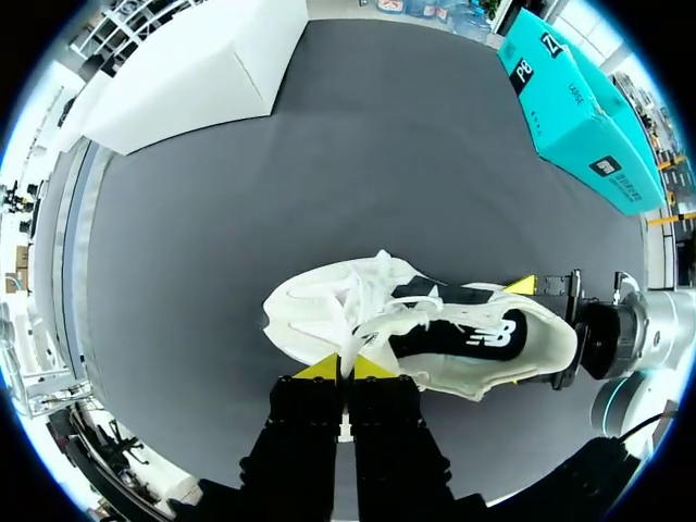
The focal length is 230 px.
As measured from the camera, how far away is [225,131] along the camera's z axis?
0.825 feet

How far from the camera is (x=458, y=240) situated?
0.233m

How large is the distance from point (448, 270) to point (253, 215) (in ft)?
0.743

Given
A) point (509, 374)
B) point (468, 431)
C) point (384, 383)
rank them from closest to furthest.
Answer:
point (384, 383), point (509, 374), point (468, 431)

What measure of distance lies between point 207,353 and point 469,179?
395mm

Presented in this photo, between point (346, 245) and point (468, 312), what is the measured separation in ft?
0.453

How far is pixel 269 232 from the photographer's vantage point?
244 millimetres

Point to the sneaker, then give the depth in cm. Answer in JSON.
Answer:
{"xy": [435, 338], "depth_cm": 20.0}

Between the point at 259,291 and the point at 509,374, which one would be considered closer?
the point at 509,374

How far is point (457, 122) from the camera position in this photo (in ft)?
0.775

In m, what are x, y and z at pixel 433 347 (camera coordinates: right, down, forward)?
(0.083, 0.077, 0.199)

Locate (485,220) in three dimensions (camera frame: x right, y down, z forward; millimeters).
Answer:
(164, -55, 232)

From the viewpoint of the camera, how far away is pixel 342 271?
0.572ft

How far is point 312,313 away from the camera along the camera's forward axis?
172 millimetres

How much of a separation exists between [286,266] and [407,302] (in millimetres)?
135

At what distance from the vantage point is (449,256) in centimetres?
23.3

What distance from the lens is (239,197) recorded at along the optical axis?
247 millimetres

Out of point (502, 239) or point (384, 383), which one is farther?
point (502, 239)
